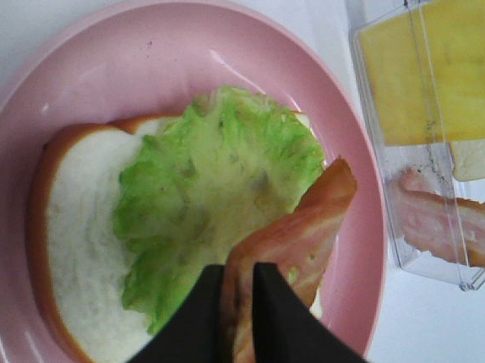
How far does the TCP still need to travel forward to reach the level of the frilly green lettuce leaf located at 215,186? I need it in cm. 5.4cm
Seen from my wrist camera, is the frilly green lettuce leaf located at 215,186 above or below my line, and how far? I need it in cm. 1.2cm up
